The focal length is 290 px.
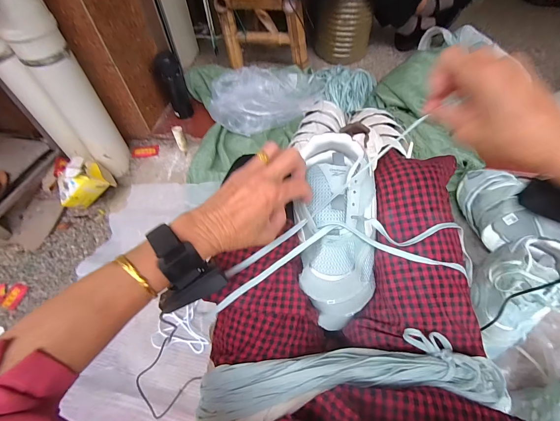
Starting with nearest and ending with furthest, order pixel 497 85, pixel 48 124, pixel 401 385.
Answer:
pixel 497 85 → pixel 401 385 → pixel 48 124

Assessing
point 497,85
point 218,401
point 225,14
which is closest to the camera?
point 497,85

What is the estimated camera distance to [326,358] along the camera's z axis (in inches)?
12.73

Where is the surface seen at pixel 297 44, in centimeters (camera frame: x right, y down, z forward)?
(6.1, -58.4, 101.7)

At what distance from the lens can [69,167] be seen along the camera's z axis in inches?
33.86

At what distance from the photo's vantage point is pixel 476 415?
0.913 ft

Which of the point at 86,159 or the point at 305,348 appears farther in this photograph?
the point at 86,159

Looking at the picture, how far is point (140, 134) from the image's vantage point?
39.43 inches

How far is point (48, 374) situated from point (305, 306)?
0.810ft

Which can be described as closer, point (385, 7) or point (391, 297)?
point (391, 297)

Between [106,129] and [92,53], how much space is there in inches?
8.11

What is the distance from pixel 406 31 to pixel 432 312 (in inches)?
47.61

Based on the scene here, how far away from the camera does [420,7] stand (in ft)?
3.572

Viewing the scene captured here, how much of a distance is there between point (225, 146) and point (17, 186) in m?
0.685

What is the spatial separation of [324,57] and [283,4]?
29.5 cm

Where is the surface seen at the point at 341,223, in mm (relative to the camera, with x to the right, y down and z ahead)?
(78, 17, 367)

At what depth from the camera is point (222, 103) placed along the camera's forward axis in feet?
3.253

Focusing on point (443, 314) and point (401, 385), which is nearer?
point (401, 385)

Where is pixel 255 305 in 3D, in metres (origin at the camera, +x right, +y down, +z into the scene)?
(-0.031, 0.116, 0.355)

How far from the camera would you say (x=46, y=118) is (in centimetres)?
84.5

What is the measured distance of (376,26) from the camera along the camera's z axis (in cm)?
119.4

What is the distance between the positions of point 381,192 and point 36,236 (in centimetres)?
105.6

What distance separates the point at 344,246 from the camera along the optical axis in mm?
368
